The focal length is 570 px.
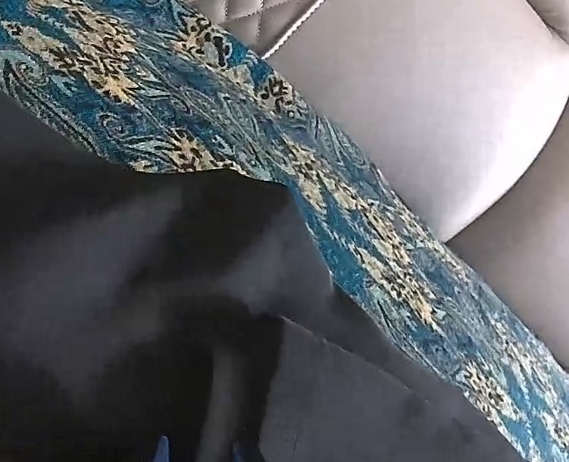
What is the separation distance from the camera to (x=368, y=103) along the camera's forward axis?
493mm

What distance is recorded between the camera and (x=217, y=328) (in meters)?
0.192

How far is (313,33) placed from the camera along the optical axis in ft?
1.488

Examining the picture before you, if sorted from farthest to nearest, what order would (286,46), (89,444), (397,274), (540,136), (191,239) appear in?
(540,136), (286,46), (397,274), (191,239), (89,444)

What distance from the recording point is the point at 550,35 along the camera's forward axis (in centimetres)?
52.4

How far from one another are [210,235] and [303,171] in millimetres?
171

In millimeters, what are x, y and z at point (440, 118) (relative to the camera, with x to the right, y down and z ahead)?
(147, -107, 513)

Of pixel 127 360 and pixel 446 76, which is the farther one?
pixel 446 76

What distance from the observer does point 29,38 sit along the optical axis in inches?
10.47

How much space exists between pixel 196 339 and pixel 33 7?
231 mm

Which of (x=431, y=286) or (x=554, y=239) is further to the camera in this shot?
(x=554, y=239)

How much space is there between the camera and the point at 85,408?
0.496ft

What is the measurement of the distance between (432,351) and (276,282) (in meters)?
0.154

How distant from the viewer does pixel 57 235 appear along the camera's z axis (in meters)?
0.166

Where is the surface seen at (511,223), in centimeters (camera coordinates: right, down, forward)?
(25.2, -1.4, 59.7)

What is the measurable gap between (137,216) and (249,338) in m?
0.057

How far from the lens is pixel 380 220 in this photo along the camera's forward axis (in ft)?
1.393

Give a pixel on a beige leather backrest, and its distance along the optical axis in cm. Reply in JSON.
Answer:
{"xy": [511, 101], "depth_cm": 52.3}
